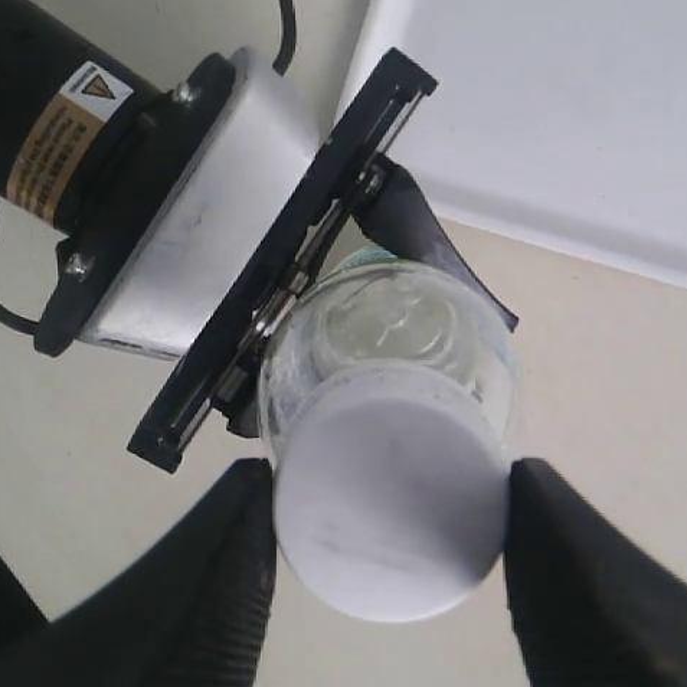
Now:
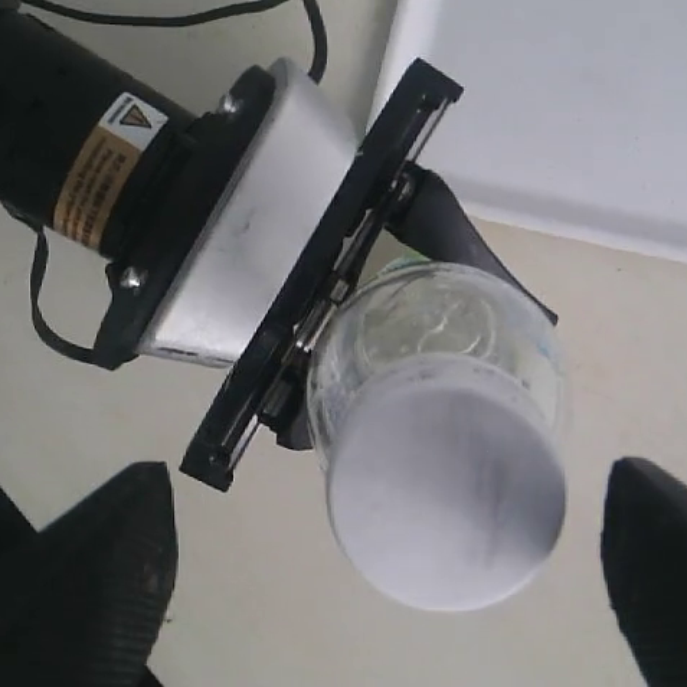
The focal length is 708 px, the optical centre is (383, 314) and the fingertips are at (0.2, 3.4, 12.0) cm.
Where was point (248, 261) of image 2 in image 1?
[199, 255]
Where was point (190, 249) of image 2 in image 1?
[139, 241]
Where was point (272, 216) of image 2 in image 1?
[227, 210]
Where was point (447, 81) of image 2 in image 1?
[421, 73]
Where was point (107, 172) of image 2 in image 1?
[66, 141]
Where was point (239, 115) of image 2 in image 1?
[196, 105]
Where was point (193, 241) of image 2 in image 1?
[142, 232]
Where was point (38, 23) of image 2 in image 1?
out of view
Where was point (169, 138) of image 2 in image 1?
[131, 114]
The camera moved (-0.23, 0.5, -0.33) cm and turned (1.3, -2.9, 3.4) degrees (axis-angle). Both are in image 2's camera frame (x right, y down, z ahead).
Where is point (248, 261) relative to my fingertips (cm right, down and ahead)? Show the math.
Match in image 1: (199, 255)
Lens distortion: small
Corrected for the turn = (199, 255) rotated by (-1.3, 2.9, -3.4) degrees = (234, 282)
Parallax in y = 282 - 261 = 21 px
Pixels from centre = 282 - 314 = -32 px
Depth = (focal length × move down - pixels from centre × move ahead) / parallax = (708 × 0.5 - (-32) × (-0.33)) / 21 = (354 - 10.56) / 21 = 343.44 / 21 = 16.4 cm
Right of the camera = (x - centre x) × depth / focal length = (248 - 383) × 16.4 / 708 = -3.1 cm
Down from the camera = (y - centre y) × depth / focal length = (261 - 314) × 16.4 / 708 = -1.2 cm
Offset = (right, down, depth) - fingertips = (-3.1, -1.2, 16.4) - (0.2, 3.4, 12.0) = (-3.3, -4.6, 4.4) cm
Between the fingers? no
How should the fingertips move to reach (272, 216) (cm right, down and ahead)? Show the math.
Match in image 1: (227, 210)
Lens distortion: small
Corrected for the turn = (227, 210) rotated by (-1.3, 2.9, -3.4) degrees = (259, 236)
Parallax in y = 236 - 216 = 20 px
Pixels from centre = 236 - 314 = -78 px
Depth = (focal length × move down - pixels from centre × move ahead) / parallax = (708 × 0.5 - (-78) × (-0.33)) / 20 = (354 - 25.74) / 20 = 328.26 / 20 = 16.4 cm
Right of the camera = (x - centre x) × depth / focal length = (272 - 383) × 16.4 / 708 = -2.6 cm
Down from the camera = (y - centre y) × depth / focal length = (216 - 314) × 16.4 / 708 = -2.3 cm
Offset = (right, down, depth) - fingertips = (-2.6, -2.3, 16.4) - (0.2, 3.4, 12.0) = (-2.8, -5.7, 4.4) cm
Between the fingers? no
